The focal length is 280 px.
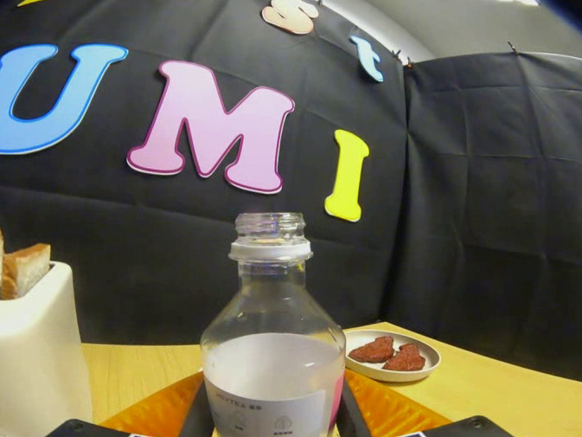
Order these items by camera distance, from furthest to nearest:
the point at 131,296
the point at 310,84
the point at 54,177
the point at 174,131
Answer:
1. the point at 310,84
2. the point at 174,131
3. the point at 131,296
4. the point at 54,177

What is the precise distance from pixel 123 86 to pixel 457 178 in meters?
1.158

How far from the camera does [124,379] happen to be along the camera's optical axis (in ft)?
0.819

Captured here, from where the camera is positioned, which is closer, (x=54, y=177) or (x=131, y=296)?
(x=54, y=177)

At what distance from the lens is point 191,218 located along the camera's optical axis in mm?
521

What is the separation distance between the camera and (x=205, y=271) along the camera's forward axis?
0.536m

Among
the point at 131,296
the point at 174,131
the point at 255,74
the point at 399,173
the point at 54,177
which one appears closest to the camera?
the point at 54,177

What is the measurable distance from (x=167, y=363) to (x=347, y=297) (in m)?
0.639

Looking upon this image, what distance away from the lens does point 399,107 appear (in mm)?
1155

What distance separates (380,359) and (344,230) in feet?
1.581

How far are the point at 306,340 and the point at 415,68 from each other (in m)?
1.717

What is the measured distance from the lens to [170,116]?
49.2 cm

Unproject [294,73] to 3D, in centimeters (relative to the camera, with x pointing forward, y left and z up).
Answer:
(71.8, -1.4, 48.0)

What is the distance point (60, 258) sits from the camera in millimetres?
354

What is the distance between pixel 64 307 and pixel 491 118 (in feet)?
4.806

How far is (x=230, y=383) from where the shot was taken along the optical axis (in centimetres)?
8.3

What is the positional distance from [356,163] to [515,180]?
66.3 cm

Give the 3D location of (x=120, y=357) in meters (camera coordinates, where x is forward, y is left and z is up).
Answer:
(0.304, 0.245, -0.219)

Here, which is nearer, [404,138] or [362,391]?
[362,391]

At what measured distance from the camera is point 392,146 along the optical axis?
1.069 meters

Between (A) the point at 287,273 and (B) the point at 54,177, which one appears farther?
(B) the point at 54,177

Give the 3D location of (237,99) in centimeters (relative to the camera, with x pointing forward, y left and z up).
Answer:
(59.5, 11.8, 31.7)

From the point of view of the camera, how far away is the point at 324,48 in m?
0.818
